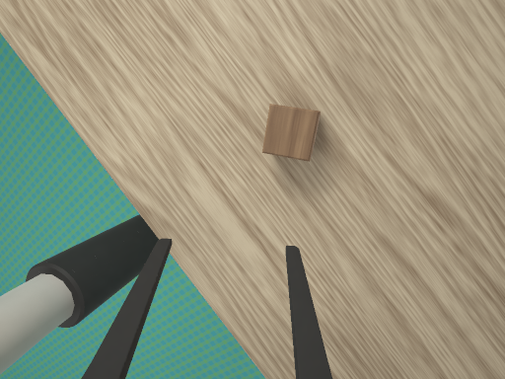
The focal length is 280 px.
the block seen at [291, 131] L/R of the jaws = right
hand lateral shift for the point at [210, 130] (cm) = left: 3.2
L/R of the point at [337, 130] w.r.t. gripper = right
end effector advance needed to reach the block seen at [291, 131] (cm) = 9.3
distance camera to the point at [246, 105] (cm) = 25.1
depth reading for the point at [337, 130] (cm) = 23.7
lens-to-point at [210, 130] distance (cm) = 26.5
